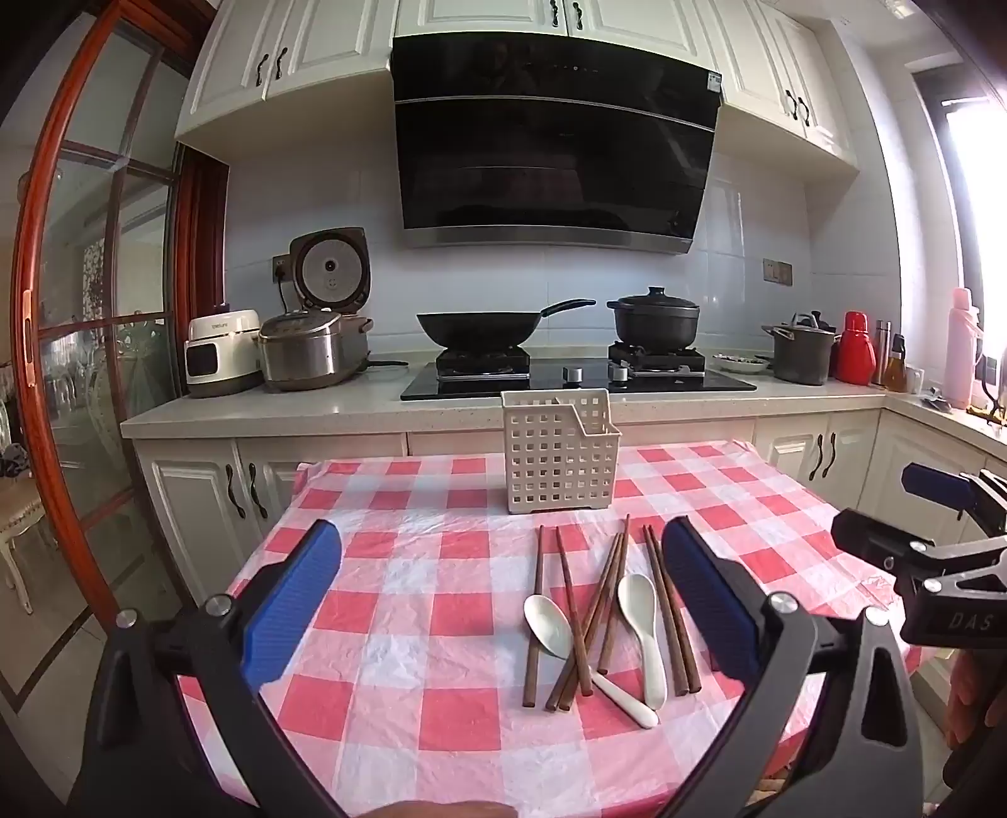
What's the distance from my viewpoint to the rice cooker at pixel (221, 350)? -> Estimated at 81.6 centimetres.
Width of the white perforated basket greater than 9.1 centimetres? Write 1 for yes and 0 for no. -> 1
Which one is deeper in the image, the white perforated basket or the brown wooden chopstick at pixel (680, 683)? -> I'd go with the white perforated basket.
